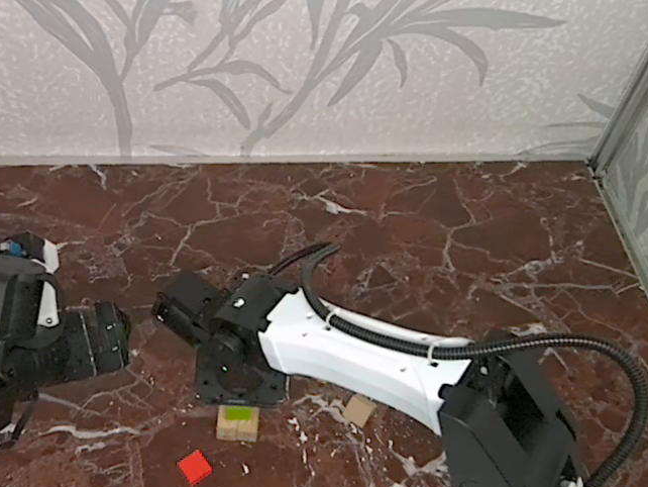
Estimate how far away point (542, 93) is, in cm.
119.7
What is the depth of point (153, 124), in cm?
123.0
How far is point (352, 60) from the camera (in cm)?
114.1
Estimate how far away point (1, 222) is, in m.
1.162
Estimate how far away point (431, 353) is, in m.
0.556
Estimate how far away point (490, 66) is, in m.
1.156
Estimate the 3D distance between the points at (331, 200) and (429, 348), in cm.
65.4
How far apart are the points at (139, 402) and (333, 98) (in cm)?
57.1
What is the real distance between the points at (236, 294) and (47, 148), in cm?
67.9
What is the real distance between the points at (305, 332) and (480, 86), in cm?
72.3
